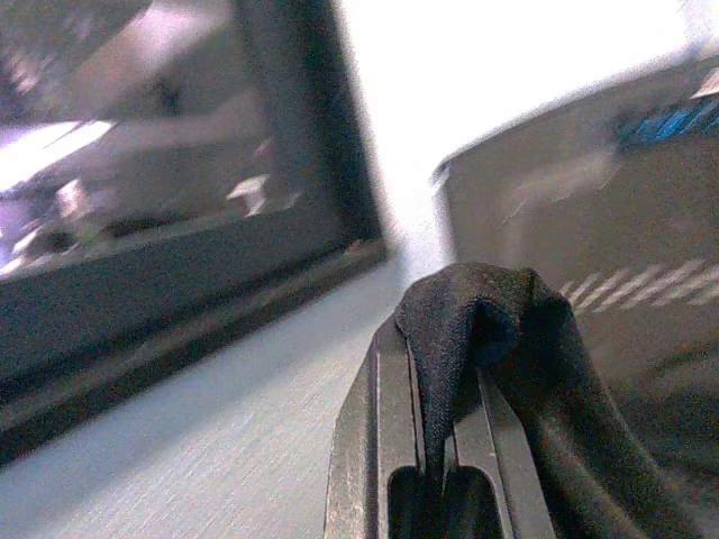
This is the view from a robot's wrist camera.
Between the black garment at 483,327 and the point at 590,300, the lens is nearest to the black garment at 483,327.
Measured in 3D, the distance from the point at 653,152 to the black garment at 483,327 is 303 mm.
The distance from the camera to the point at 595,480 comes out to 82 mm.
